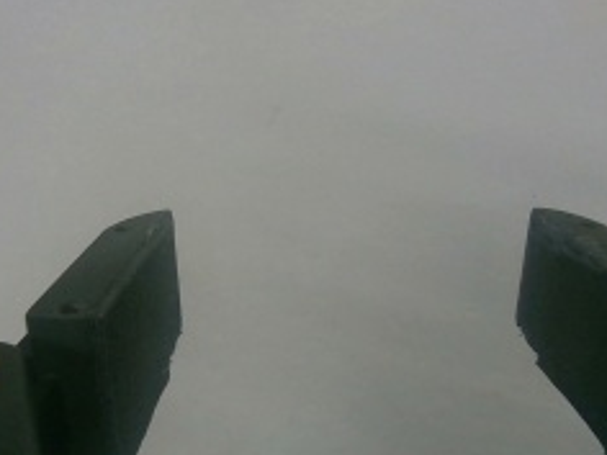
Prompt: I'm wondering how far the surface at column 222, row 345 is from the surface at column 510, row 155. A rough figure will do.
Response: 4 inches

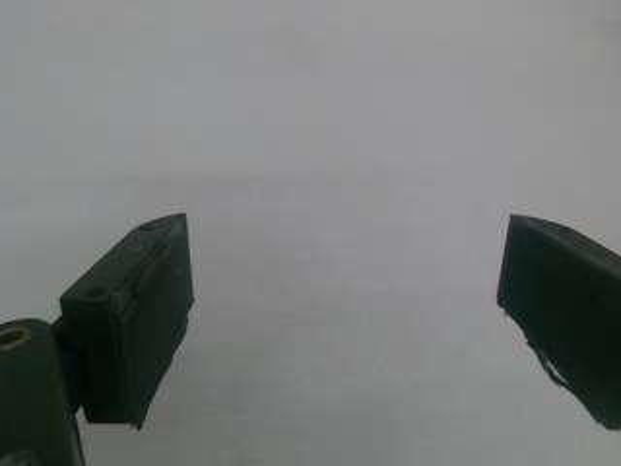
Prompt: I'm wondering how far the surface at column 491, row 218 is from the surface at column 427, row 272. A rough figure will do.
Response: 2 inches

